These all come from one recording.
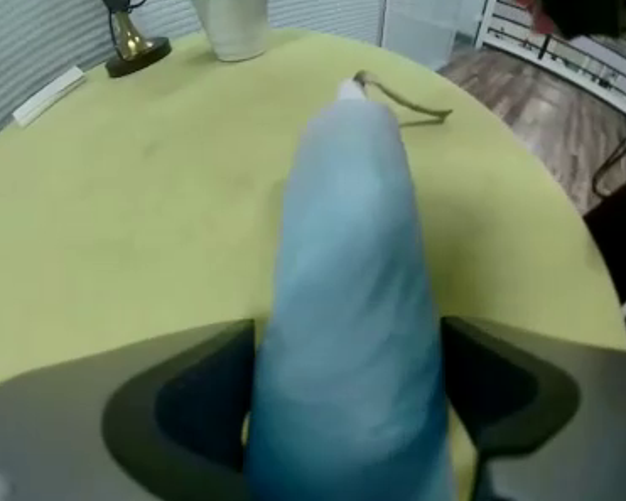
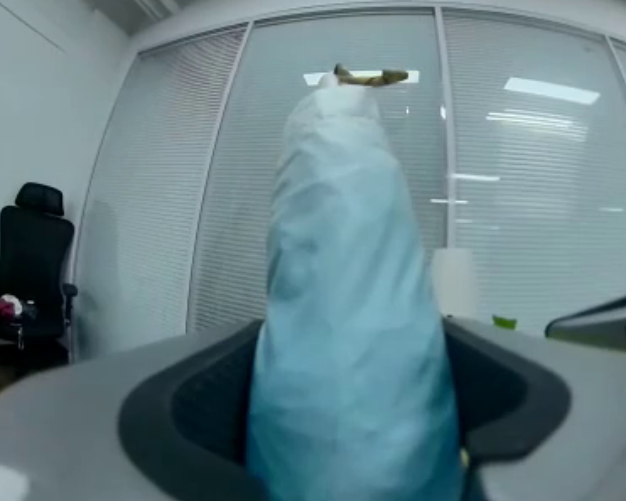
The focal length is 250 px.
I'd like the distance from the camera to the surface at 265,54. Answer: 1117 mm
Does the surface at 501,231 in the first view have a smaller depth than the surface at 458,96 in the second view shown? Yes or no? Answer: Yes
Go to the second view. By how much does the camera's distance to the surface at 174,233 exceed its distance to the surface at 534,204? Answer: 423 mm
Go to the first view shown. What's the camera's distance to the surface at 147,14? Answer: 418 mm
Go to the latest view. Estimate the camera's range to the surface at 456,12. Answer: 829 mm
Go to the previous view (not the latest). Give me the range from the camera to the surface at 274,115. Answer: 217 mm
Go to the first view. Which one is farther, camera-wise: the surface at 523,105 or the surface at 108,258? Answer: The surface at 523,105
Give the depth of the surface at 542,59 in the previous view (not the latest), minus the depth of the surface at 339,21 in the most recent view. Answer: 744 mm
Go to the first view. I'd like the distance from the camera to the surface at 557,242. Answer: 134 mm
